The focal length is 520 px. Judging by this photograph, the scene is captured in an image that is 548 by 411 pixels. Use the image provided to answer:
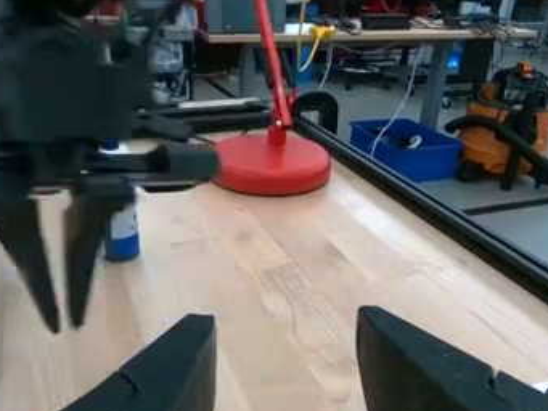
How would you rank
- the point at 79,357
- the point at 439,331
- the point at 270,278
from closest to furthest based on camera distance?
1. the point at 79,357
2. the point at 439,331
3. the point at 270,278

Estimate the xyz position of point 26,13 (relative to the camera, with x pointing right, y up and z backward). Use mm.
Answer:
(-107, 83, -220)

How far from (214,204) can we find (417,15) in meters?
3.258

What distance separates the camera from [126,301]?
1.292 ft

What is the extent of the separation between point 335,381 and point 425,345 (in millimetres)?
261

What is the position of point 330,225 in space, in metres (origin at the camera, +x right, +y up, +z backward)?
(0.055, -0.021, -0.524)

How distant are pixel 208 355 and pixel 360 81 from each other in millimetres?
4241

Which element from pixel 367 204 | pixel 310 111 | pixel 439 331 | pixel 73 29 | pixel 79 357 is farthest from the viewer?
pixel 310 111

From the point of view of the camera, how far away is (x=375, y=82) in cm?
416.9

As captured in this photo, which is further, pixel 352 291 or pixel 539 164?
pixel 539 164

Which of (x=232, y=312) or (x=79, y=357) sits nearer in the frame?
(x=79, y=357)

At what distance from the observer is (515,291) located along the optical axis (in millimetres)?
432

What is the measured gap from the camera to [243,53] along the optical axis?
8.344 feet

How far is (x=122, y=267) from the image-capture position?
436 millimetres

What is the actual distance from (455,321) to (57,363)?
0.938 feet

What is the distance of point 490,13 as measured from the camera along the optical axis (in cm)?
346.0

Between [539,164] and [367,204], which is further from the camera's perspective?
[539,164]

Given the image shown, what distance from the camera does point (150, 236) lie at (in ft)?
1.596

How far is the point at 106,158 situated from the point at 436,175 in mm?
2723

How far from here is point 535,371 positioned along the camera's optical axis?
345mm

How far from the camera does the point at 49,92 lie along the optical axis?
223mm

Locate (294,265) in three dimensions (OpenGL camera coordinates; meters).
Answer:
(0.017, -0.053, -0.452)

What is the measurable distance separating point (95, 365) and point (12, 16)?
0.711ft
